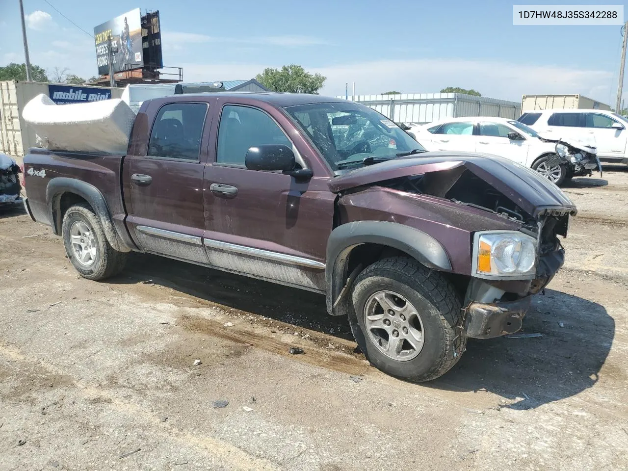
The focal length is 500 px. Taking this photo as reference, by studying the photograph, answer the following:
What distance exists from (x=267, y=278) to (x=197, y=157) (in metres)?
1.22

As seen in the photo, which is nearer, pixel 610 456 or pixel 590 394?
pixel 610 456

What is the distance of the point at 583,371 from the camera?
11.7ft

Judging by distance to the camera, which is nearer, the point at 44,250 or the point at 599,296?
the point at 599,296

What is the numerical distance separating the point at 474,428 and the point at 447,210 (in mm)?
1290

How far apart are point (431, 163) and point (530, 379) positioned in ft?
5.44

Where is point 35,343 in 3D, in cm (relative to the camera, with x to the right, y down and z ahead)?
(-226, 88, 406)

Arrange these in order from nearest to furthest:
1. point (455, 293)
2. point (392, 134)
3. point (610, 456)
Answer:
1. point (610, 456)
2. point (455, 293)
3. point (392, 134)

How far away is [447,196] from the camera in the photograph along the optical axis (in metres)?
3.50

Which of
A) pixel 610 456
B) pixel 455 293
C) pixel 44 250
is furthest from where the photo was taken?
pixel 44 250

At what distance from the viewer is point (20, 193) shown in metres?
9.84

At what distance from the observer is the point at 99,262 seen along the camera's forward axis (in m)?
5.38

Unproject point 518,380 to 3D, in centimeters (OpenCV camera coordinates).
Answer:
(141, 100, 346)

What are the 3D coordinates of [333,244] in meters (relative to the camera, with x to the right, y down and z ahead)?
(0.14, 0.06, 3.47)

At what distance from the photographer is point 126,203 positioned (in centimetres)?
489

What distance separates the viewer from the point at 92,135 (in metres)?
4.96

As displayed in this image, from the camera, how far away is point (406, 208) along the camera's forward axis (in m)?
3.21

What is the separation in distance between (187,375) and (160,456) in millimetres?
897

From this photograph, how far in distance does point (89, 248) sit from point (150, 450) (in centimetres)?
338

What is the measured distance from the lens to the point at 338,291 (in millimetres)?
3600

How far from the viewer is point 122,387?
11.1ft

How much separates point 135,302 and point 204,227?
4.25 feet

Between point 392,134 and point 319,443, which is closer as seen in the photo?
point 319,443
